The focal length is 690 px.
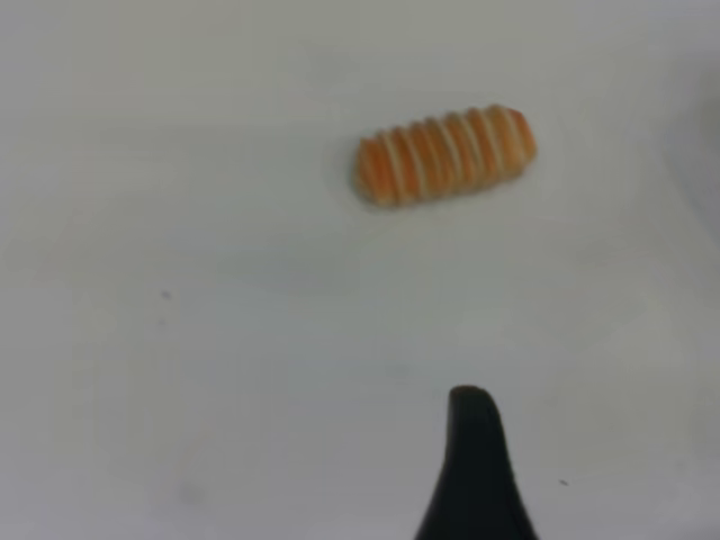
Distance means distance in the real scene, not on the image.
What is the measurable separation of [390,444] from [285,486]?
7.4 cm

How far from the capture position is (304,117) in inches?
21.87

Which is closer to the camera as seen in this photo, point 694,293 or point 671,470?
point 671,470

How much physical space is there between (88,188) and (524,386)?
1.133 feet

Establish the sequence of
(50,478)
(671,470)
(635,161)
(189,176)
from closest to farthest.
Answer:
(50,478) < (671,470) < (189,176) < (635,161)

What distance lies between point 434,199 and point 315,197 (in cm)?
9.4

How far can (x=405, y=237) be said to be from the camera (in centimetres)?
52.5

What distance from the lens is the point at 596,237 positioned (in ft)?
1.796

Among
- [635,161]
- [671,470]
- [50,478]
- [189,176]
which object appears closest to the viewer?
[50,478]

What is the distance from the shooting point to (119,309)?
473 millimetres

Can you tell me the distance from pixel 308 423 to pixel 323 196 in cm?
17.5

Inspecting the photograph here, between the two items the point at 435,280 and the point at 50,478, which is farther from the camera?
the point at 435,280

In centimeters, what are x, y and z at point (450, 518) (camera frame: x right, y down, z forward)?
(1.0, 3.0, 8.6)

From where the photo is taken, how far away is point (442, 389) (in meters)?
0.480

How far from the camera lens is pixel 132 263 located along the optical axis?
19.18 inches

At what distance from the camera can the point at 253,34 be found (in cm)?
58.1

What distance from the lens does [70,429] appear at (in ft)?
1.437

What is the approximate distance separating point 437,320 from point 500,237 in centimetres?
8.8

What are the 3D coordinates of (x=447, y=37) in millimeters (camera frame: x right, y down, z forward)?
(70, -212, 609)

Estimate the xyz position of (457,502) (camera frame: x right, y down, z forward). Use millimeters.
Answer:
(12, 29, 90)

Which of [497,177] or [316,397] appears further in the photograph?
[497,177]

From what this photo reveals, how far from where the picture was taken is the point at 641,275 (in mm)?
539

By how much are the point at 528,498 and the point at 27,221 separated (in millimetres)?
393
